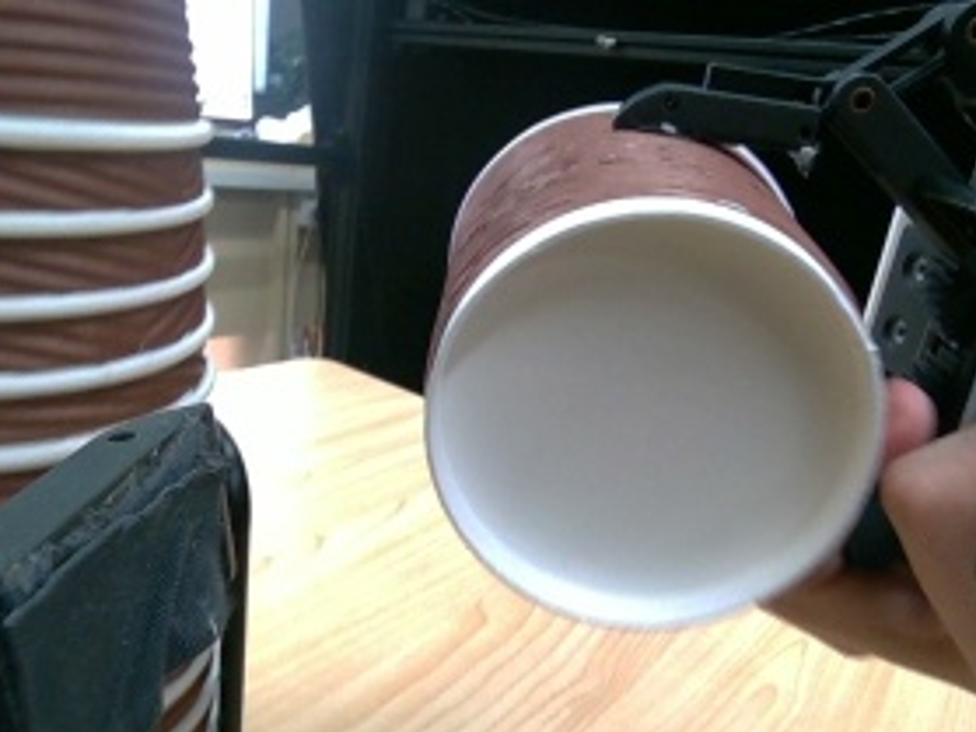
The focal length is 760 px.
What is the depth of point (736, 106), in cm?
14.2
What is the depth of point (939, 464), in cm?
12.9
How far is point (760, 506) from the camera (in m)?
0.127
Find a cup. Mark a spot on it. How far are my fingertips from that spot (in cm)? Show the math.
Where the fingertips would meet: at (593, 463), depth ~ 11.2 cm
Cup: at (701, 288), depth ~ 11.3 cm
Forward = object depth - fingertip depth = 11.3 - 11.2 = 0.1 cm
Right of the fingertips ~ 1.6 cm
Down from the fingertips ~ -2.6 cm
Total distance = sqrt(forward**2 + right**2 + down**2) = sqrt(0.1**2 + 1.6**2 + (-2.6)**2) = 3.1 cm
